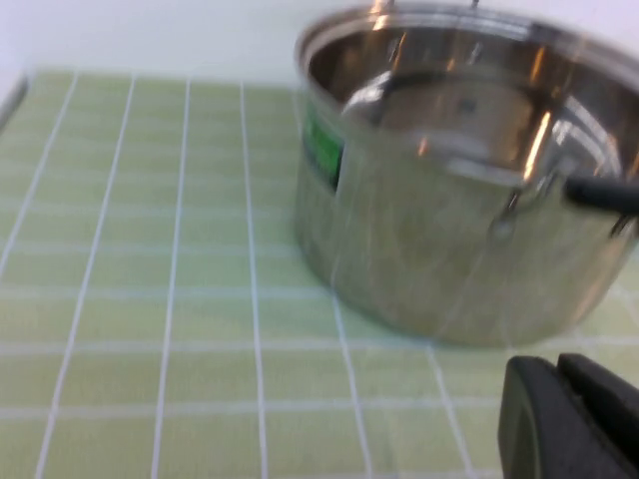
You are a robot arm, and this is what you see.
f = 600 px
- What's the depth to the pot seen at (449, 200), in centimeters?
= 28.6
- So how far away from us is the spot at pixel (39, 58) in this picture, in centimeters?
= 60.9
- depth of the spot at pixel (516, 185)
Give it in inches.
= 10.4
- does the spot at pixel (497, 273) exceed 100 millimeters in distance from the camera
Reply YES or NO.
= YES.
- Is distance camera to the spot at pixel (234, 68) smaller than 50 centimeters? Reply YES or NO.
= NO.
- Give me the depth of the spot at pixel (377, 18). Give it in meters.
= 0.442
